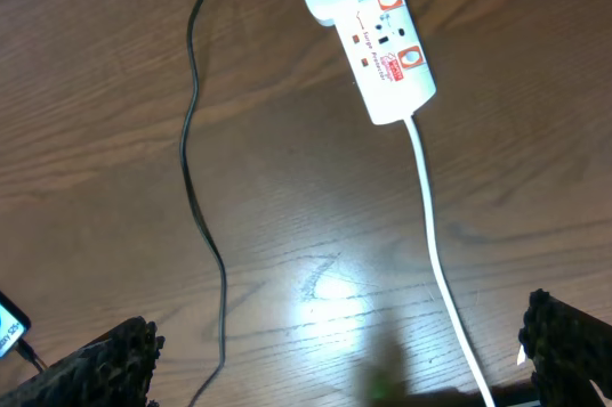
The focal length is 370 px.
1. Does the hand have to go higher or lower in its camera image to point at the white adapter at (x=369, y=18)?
up
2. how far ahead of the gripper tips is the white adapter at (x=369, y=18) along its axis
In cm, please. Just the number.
29.3
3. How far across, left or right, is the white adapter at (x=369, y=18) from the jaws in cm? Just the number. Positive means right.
3.8
